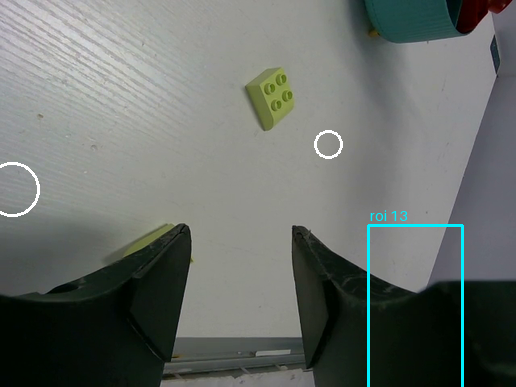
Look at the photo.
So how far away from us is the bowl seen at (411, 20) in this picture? 325 millimetres
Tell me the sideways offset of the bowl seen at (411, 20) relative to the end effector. right: 169 millimetres
